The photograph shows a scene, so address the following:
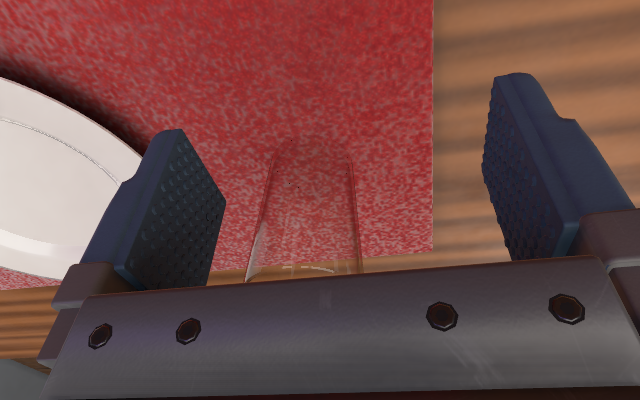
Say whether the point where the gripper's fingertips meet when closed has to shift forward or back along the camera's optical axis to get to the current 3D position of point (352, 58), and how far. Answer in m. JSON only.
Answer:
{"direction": "forward", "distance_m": 0.099}

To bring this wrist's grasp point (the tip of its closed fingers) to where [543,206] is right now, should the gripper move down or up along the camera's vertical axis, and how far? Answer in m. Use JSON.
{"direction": "down", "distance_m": 0.018}

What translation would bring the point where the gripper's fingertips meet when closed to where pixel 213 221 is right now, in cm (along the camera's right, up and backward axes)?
(-4.4, -2.5, -0.8)

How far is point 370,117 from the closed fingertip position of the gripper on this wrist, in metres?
0.139

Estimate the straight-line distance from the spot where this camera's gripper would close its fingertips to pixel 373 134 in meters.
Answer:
0.148

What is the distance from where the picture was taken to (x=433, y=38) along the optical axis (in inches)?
8.91

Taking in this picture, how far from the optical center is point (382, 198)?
0.323 m

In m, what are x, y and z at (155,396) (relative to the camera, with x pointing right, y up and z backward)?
(-0.026, -0.031, -0.062)

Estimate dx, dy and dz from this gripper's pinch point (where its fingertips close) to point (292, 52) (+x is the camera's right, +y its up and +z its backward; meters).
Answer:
(-0.022, 0.069, -0.097)

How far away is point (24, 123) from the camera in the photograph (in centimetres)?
25.5

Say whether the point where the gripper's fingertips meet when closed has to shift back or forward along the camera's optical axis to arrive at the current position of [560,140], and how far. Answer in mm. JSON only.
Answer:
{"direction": "back", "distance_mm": 44}

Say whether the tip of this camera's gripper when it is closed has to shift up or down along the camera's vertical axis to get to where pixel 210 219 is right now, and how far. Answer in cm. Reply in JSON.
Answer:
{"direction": "down", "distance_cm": 2.4}

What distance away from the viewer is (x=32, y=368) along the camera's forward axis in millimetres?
3292

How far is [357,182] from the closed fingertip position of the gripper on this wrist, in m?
0.181

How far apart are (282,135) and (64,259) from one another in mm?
275

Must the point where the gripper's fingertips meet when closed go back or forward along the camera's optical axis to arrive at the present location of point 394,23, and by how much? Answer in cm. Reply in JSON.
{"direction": "forward", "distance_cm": 8.2}

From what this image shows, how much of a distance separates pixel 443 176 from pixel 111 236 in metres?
0.265

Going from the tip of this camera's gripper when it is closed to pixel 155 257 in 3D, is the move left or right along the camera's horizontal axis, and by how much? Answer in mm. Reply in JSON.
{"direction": "left", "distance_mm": 49}

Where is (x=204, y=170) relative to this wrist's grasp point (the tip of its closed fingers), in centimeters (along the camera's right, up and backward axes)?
(-4.6, -0.7, -0.5)

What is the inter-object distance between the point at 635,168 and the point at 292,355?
1.141ft
